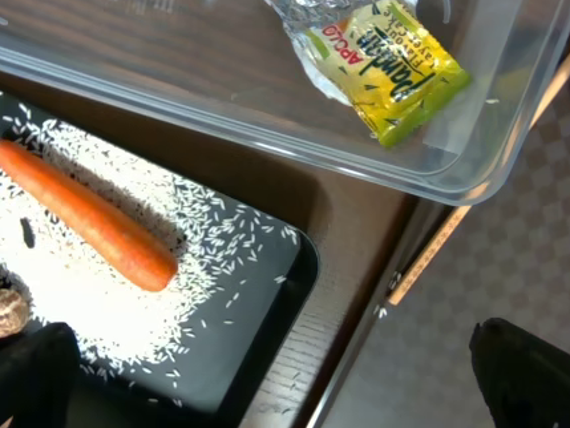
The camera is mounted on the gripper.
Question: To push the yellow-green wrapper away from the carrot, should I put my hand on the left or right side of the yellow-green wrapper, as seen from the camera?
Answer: left

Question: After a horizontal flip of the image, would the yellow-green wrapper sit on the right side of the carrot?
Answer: no

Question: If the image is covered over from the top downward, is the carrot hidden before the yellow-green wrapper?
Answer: no

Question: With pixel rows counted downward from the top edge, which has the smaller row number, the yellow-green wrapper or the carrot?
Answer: the yellow-green wrapper

